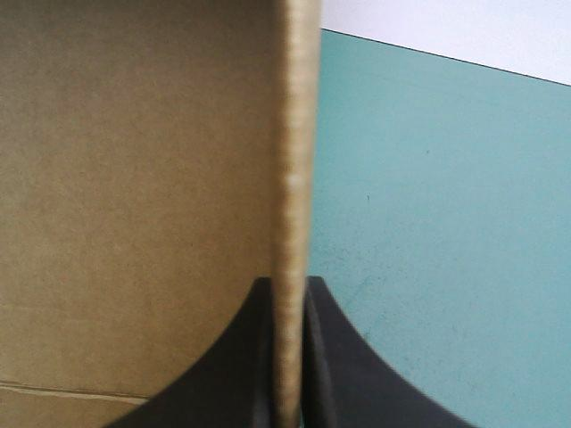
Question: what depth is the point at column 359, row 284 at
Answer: 17.3 inches.

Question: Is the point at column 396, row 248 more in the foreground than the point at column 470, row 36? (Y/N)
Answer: Y.

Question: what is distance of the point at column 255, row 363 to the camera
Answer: 3.1 inches.

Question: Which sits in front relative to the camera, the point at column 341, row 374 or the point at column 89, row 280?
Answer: The point at column 341, row 374.

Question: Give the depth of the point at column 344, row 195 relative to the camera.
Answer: 18.9 inches.

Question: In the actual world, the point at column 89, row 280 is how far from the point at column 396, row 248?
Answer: 13.0 inches.

